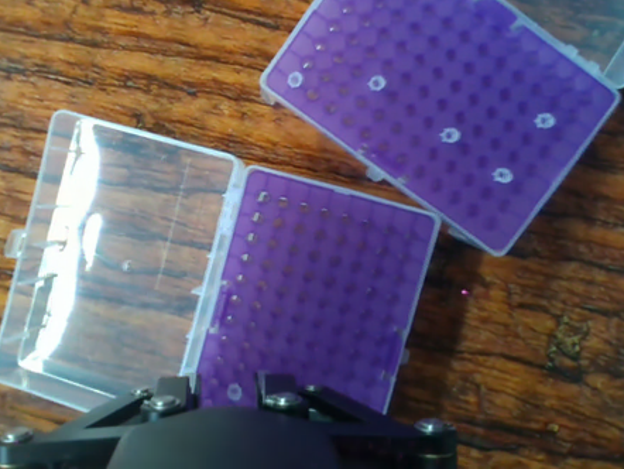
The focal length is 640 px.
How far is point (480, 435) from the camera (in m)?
0.309
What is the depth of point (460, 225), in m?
0.259
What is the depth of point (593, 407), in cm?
30.9
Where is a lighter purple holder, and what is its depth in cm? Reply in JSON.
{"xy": [417, 68], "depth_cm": 25.5}
